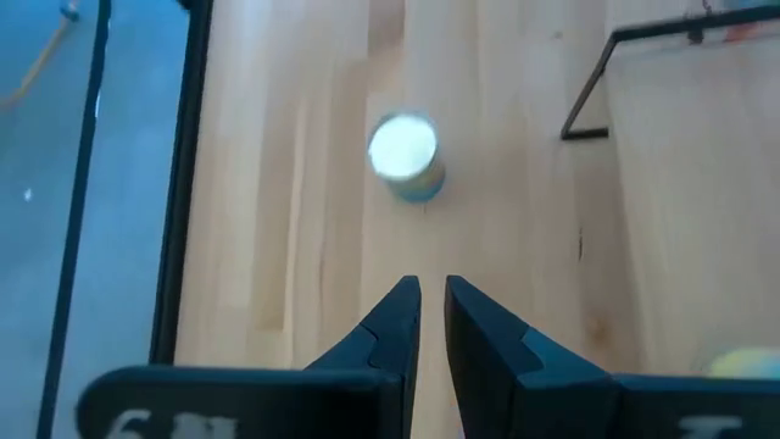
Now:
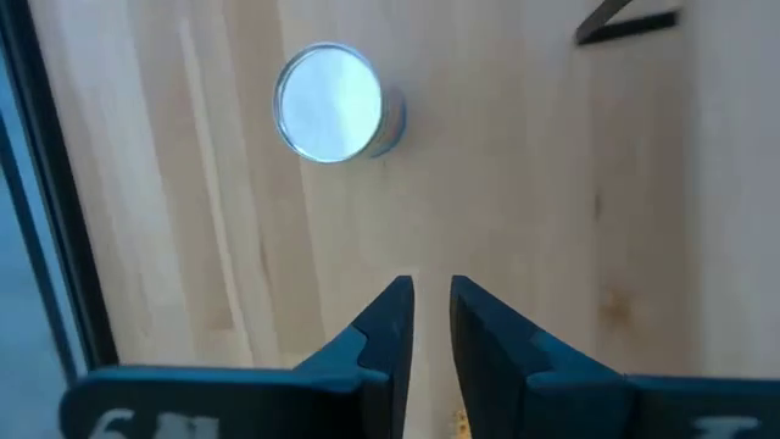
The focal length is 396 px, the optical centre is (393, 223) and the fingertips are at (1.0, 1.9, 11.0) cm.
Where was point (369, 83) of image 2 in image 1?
[430, 136]
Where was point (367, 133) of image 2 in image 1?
[424, 165]
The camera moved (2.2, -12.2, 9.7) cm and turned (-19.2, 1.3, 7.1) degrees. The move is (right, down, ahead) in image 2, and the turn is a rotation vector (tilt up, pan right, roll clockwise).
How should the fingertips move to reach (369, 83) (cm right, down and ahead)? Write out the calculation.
In image 1: (430, 136)
Lens distortion: small
Without the rotation = (430, 136) rotated by (19.2, -1.3, -7.1) degrees = (404, -24)
Parallax in y = -24 - 83 = -107 px
Pixels from centre = -24 - 223 = -247 px
Depth = (focal length × move down - pixels from centre × move ahead) / parallax = (396 × (-12.2) - (-247) × 9.7) / (-107) = (-4831.2 - (-2395.9)) / (-107) = -2435.3 / (-107) = 22.8 cm
Right of the camera = (x - centre x) × depth / focal length = (369 - 393) × 22.8 / 396 = -1.4 cm
Down from the camera = (y - centre y) × depth / focal length = (83 - 223) × 22.8 / 396 = -8.1 cm
Offset = (right, down, depth) - fingertips = (-1.4, -8.1, 22.8) - (1.0, 1.9, 11.0) = (-2.4, -10.0, 11.8) cm
Between the fingers? no
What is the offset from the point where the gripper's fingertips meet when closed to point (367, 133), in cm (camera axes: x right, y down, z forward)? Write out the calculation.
In image 1: (424, 165)
Lens distortion: small
Without the rotation = (424, 165) rotated by (19.2, -1.3, -7.1) degrees = (401, 14)
Parallax in y = 14 - 133 = -119 px
Pixels from centre = 14 - 223 = -209 px
Depth = (focal length × move down - pixels from centre × move ahead) / parallax = (396 × (-12.2) - (-209) × 9.7) / (-119) = (-4831.2 - (-2027.3)) / (-119) = -2803.9 / (-119) = 23.6 cm
Right of the camera = (x - centre x) × depth / focal length = (367 - 393) × 23.6 / 396 = -1.5 cm
Down from the camera = (y - centre y) × depth / focal length = (133 - 223) × 23.6 / 396 = -5.4 cm
Offset = (right, down, depth) - fingertips = (-1.5, -5.4, 23.6) - (1.0, 1.9, 11.0) = (-2.5, -7.3, 12.6) cm
Between the fingers? no
